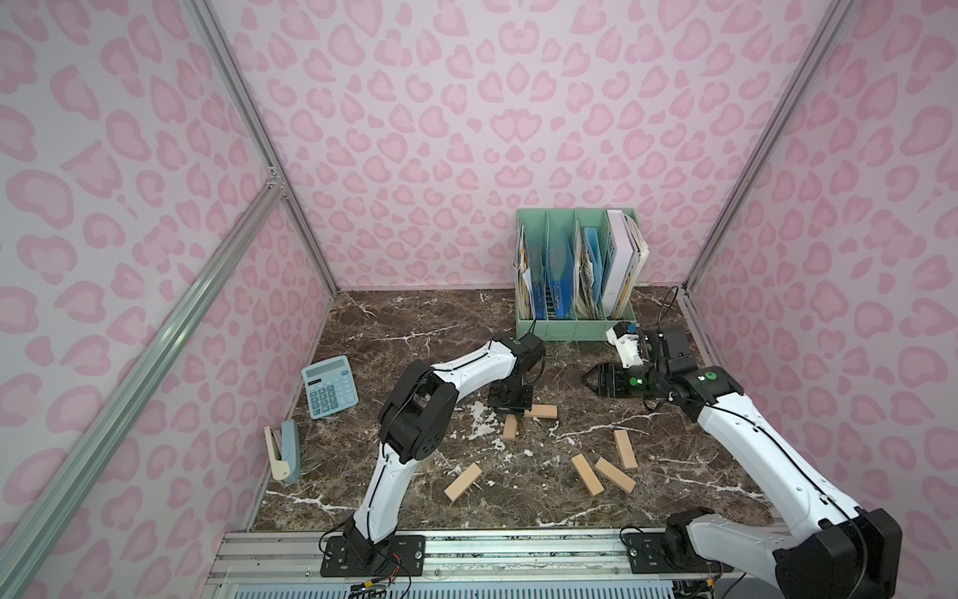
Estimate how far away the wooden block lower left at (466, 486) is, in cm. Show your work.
Edges: (452, 501), (481, 472)
True size ≈ 8.6 cm
Size in the image = √((481 - 452)² + (501 - 472)²) = 41 px
Focal length ≈ 370 px
Distance = focal length × true size / size in the image = 370 × 8.6 / 41 = 77.6 cm
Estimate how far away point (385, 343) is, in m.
1.097
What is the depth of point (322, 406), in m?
0.955
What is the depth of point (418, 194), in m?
1.024
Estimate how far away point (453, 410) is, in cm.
55.6
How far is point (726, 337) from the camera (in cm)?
110.6
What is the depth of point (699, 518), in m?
0.652
